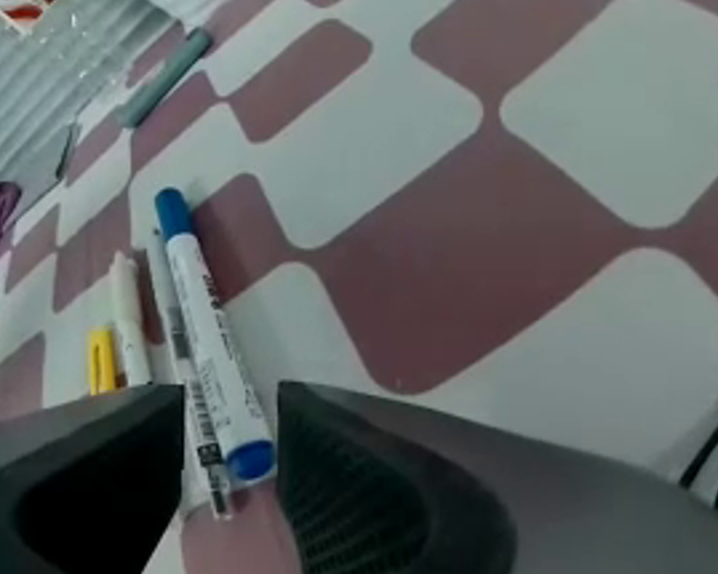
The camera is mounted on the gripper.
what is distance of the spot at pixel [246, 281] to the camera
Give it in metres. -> 0.165 meters
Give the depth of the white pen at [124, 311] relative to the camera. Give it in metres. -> 0.176 meters
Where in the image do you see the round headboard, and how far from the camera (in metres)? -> not visible
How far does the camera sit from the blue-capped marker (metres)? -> 0.151 meters
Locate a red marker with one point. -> not in view
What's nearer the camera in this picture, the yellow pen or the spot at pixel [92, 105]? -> the yellow pen
